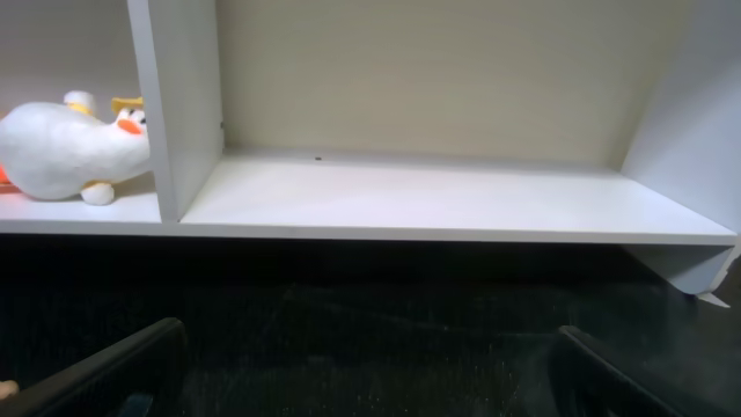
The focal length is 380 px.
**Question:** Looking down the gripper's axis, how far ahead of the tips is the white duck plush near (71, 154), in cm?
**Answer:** The white duck plush near (71, 154) is 19.5cm ahead.

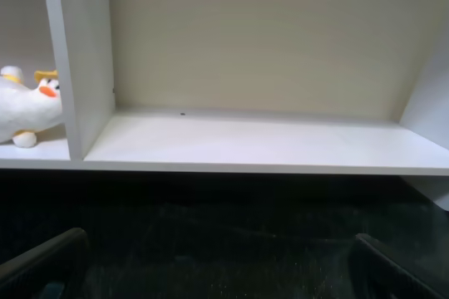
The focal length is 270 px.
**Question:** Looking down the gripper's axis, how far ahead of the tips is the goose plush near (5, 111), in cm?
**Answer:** The goose plush near (5, 111) is 19.5cm ahead.

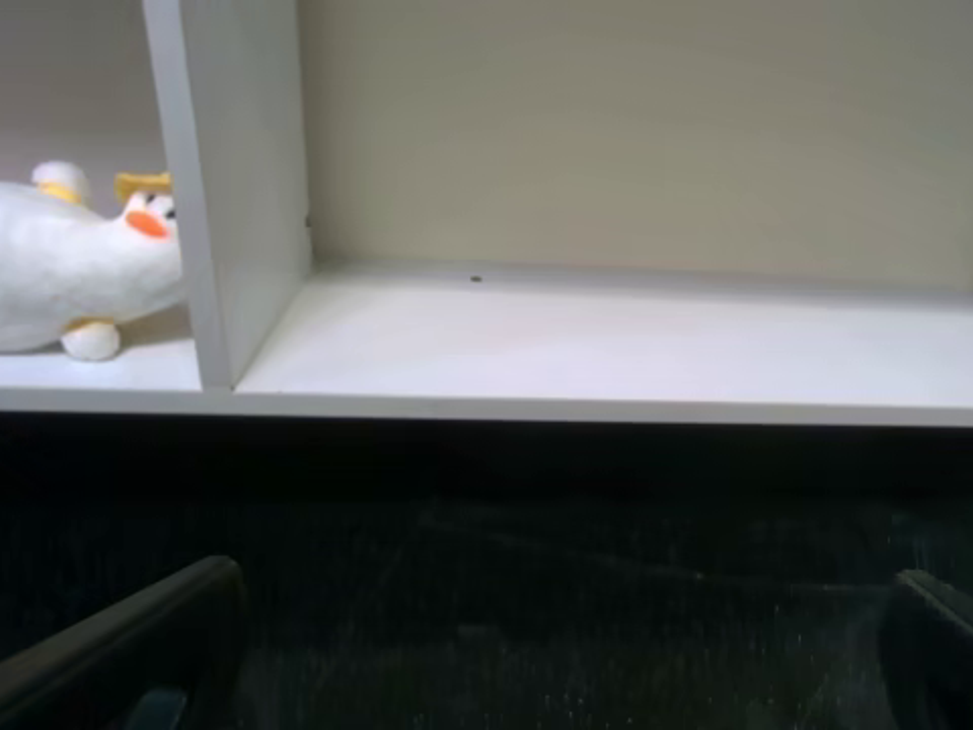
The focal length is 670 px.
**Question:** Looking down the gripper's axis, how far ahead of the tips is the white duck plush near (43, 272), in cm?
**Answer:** The white duck plush near (43, 272) is 19.5cm ahead.

